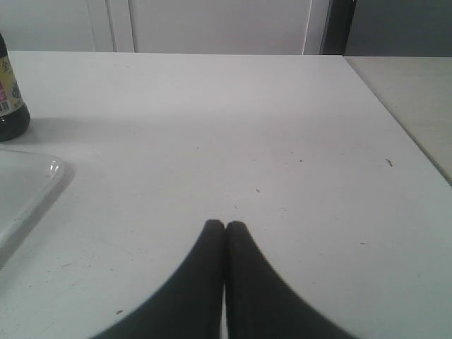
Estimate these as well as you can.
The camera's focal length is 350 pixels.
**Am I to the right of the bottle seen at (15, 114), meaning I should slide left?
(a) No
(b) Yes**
b

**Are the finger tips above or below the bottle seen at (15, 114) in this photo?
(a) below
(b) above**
a

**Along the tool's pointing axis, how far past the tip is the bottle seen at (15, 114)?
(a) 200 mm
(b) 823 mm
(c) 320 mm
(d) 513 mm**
c

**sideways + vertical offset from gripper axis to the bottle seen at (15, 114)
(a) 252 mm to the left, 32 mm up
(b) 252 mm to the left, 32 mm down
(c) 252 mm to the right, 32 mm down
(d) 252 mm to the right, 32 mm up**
b

